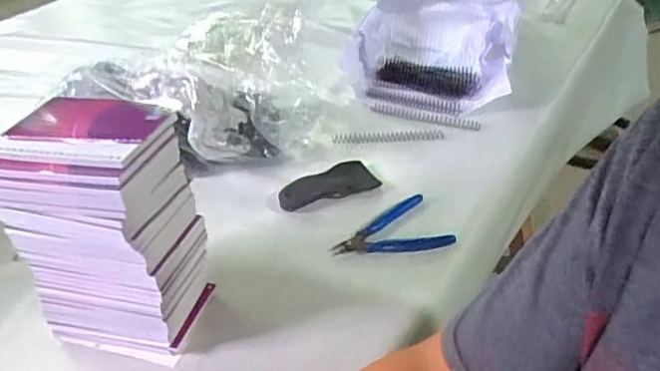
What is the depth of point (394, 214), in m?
0.61
